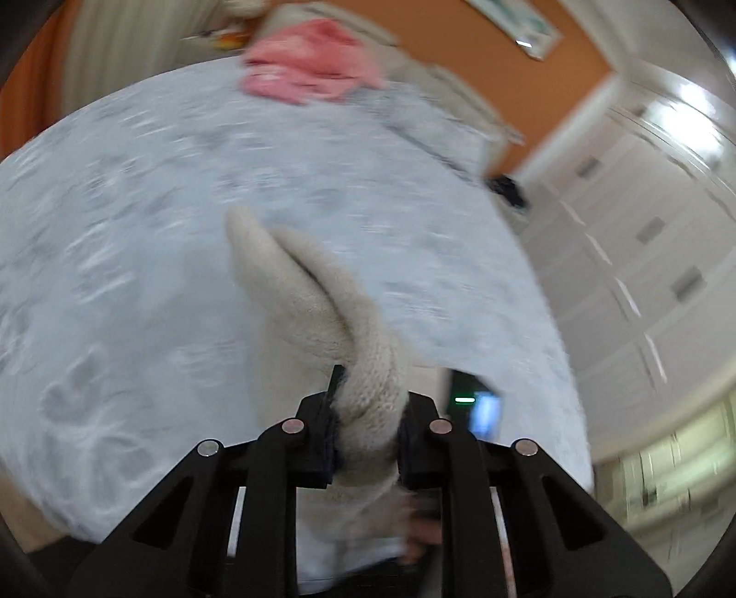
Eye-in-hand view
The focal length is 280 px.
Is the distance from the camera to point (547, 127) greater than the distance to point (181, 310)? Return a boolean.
True
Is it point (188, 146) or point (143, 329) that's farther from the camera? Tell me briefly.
Farther: point (188, 146)
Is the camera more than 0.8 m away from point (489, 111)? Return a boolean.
True
